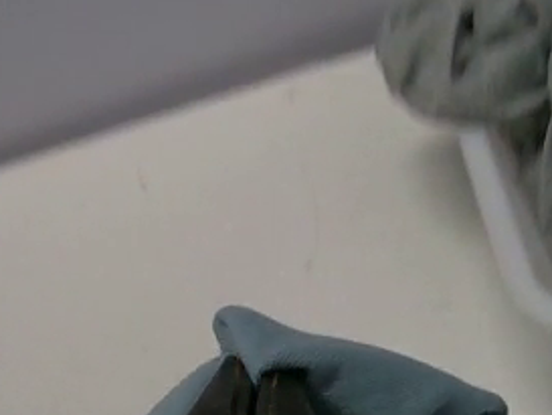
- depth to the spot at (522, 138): 41.8 centimetres.
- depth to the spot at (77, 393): 52.6 centimetres.
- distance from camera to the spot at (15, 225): 64.3 centimetres.
